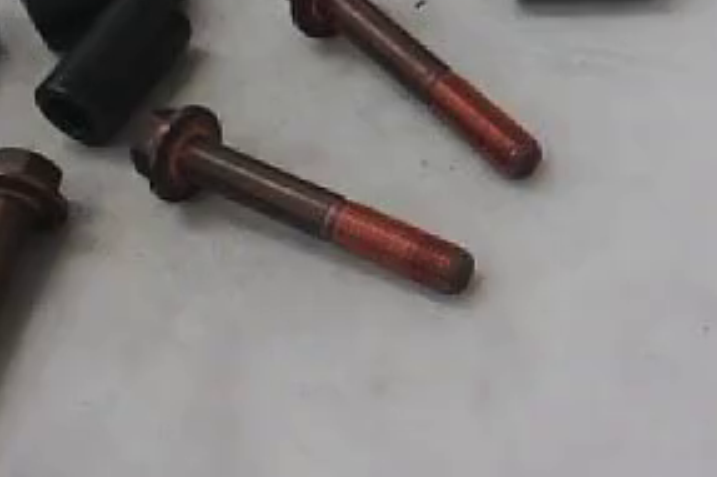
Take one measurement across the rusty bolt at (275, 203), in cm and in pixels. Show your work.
Real size ≈ 6.5 cm
Opposite edges: (149, 134), (436, 292)
Size in pixels = √((436 - 149)² + (292 - 134)²) = 328 px
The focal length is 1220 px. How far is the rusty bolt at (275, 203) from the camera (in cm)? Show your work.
Depth = focal length · real size / size in pixels = 1220 · 6.5 / 328 = 24.2 cm
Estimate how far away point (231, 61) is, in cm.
27.0
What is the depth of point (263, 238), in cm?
24.0
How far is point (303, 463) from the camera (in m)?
0.210
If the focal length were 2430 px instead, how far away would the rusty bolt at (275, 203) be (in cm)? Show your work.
Depth = focal length · real size / size in pixels = 2430 · 6.5 / 328 = 48.2 cm
